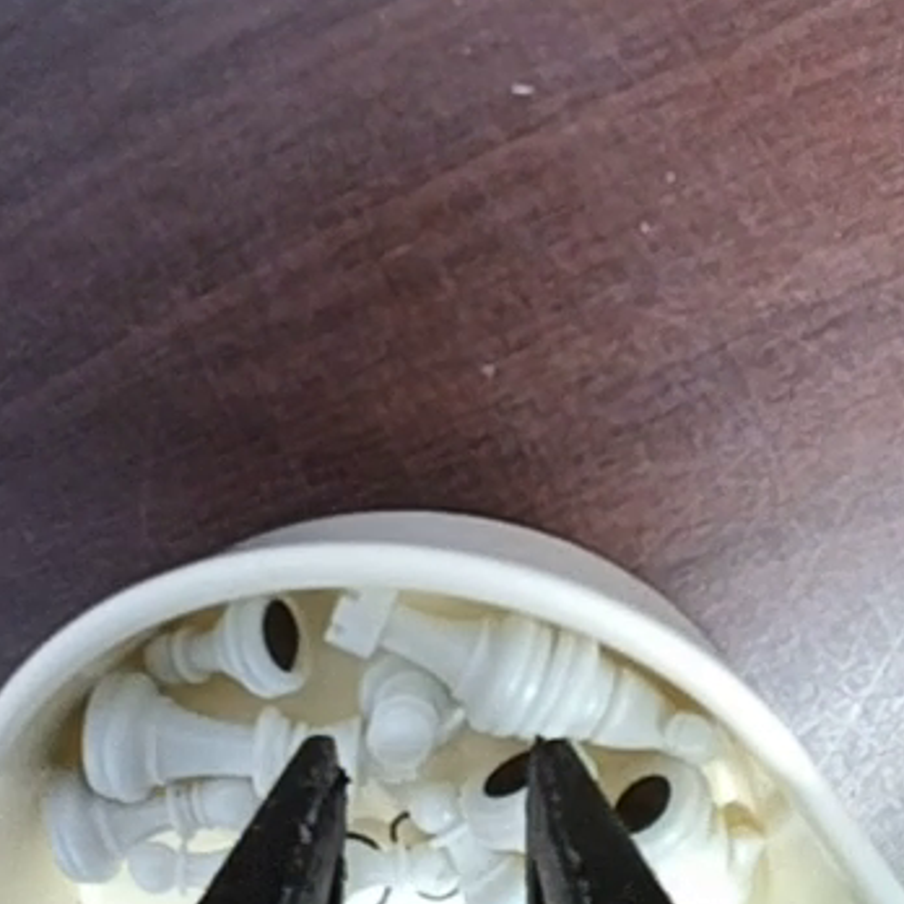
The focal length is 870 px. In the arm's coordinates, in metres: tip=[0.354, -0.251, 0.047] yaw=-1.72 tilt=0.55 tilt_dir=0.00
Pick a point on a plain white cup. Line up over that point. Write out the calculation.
Plain white cup: pixel (320, 557)
Where the gripper would land: (449, 733)
Offset right in the picture ≈ -0.014 m
Offset up in the picture ≈ 0.026 m
Picture right, in the arm's axes = (cos(yaw), sin(yaw)) = (cos(-1.72), sin(-1.72)) = (-0.149, -0.989)
Picture up, in the arm's axes = (-sin(yaw), cos(yaw)) = (0.989, -0.149)
Move = offset right × picture right + offset up × picture up = -0.014 × (-0.149, -0.989) + 0.026 × (0.989, -0.149) = (0.028, 0.010) m
Target = tip + move = (0.354, -0.251) + (0.028, 0.010) = (0.382, -0.241) m
Distance to move = √(0.028² + 0.010²) = 0.030 m
Lined up before the move (within 0.02 m)? 0.030 ≥ 0.02, so no
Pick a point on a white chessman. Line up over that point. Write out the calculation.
White chessman: pixel (149, 741)
Where the gripper would land: (449, 733)
Offset right in the picture ≈ -0.042 m
Offset up in the picture ≈ -0.004 m
Picture right, in the arm's axes = (cos(yaw), sin(yaw)) = (cos(-1.72), sin(-1.72)) = (-0.149, -0.989)
Picture up, in the arm's axes = (-sin(yaw), cos(yaw)) = (0.989, -0.149)
Move = offset right × picture right + offset up × picture up = -0.042 × (-0.149, -0.989) + (-0.004) × (0.989, -0.149) = (0.002, 0.042) m
Target = tip + move = (0.354, -0.251) + (0.002, 0.042) = (0.356, -0.209) m
Distance to move = √(0.002² + 0.042²) = 0.042 m
Lined up before the move (within 0.02 m)? 0.042 ≥ 0.02, so no
